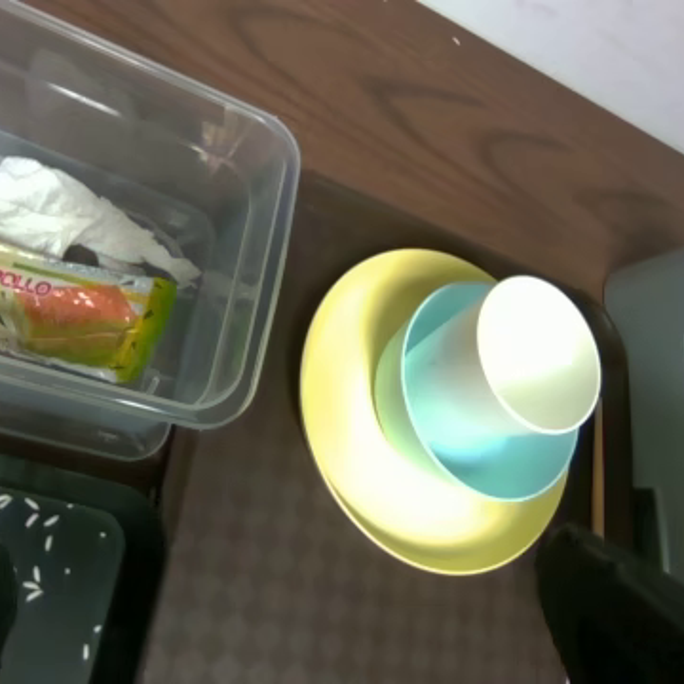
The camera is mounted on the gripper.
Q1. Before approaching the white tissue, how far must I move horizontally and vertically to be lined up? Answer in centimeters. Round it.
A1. 11 cm to the left, then 0 cm up

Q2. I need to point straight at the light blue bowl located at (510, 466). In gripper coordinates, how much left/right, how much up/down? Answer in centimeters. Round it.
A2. 13 cm to the right, then 13 cm down

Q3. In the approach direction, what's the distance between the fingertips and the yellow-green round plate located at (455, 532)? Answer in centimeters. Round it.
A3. Approx. 19 cm

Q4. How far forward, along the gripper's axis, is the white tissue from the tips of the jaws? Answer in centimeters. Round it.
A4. Approx. 20 cm

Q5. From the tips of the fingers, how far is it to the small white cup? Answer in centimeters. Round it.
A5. Approx. 23 cm

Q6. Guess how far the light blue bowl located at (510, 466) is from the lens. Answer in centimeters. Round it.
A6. Approx. 33 cm

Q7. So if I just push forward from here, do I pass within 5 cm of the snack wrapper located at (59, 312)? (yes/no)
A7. No

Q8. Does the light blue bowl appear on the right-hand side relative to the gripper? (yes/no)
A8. Yes

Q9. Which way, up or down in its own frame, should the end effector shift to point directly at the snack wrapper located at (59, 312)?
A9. Down

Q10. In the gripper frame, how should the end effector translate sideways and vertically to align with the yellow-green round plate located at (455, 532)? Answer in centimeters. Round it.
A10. 10 cm to the right, then 17 cm down

